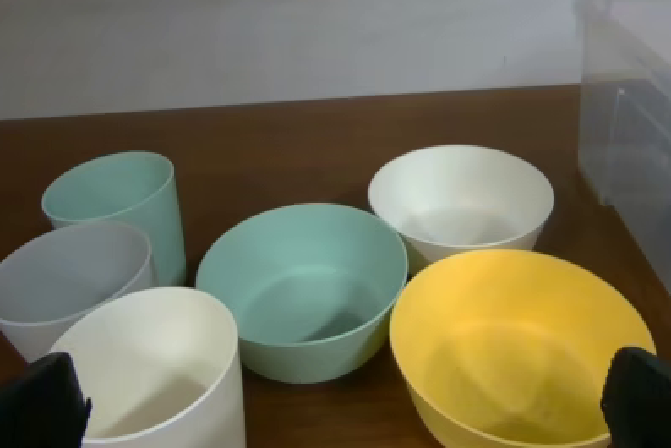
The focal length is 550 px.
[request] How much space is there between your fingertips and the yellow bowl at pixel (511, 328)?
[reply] I estimate 0.243m.
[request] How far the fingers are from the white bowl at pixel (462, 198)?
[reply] That's about 0.334m.
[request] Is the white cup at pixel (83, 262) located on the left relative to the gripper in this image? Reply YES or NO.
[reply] YES.
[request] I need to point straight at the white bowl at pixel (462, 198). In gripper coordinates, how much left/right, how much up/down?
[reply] Shift 0.085m right and 0.120m down.
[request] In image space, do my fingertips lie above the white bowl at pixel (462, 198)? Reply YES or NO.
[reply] NO.
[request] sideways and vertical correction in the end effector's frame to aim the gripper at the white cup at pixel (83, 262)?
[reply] It's 0.145m left and 0.097m down in the gripper's frame.
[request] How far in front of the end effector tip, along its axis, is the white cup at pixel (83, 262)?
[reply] 0.178m forward.
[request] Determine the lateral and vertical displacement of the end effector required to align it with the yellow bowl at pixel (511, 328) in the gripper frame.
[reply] It's 0.093m right and 0.140m down.
